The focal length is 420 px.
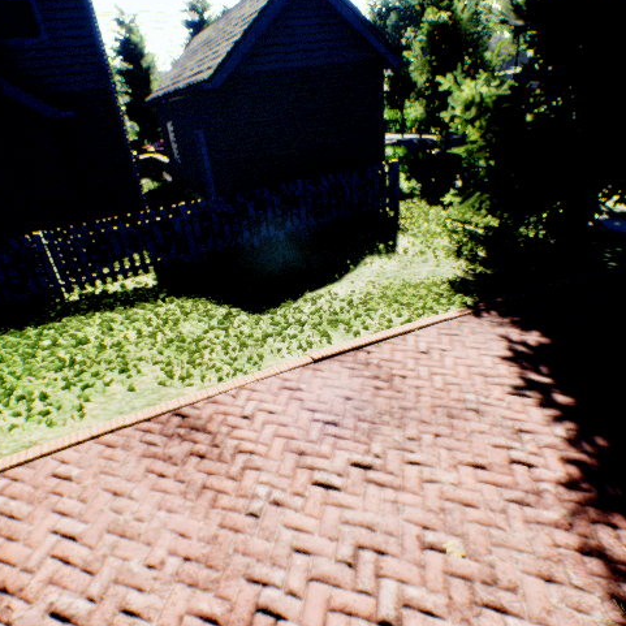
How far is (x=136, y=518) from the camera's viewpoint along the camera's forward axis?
11.9 feet

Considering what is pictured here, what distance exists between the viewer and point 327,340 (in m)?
6.40

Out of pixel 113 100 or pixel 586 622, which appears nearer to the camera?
pixel 586 622

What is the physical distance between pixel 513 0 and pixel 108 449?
458 inches

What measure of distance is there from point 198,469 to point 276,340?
107 inches

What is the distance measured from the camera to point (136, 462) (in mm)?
4220

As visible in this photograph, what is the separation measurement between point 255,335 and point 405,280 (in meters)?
3.63

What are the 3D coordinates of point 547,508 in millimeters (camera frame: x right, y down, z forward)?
(1989, 1666, 3631)

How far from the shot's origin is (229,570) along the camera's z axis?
3177 millimetres

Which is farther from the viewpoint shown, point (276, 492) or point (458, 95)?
point (458, 95)

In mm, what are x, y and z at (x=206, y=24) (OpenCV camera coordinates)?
(-8177, -21999, 31523)

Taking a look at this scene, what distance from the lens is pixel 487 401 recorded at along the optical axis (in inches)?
196

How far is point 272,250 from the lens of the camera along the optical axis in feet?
31.1

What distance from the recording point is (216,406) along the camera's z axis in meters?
4.98

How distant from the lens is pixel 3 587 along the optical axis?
3.12 meters

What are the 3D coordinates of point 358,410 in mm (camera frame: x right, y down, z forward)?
(519, 1132, 4842)

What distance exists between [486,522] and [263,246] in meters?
7.52

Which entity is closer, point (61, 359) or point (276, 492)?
point (276, 492)

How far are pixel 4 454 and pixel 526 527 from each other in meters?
5.22

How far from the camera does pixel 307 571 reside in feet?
10.3

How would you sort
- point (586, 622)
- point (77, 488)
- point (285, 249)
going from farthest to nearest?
point (285, 249) > point (77, 488) > point (586, 622)

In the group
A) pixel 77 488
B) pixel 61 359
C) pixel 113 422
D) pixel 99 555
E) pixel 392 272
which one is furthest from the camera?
pixel 392 272

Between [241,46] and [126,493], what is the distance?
10163 mm
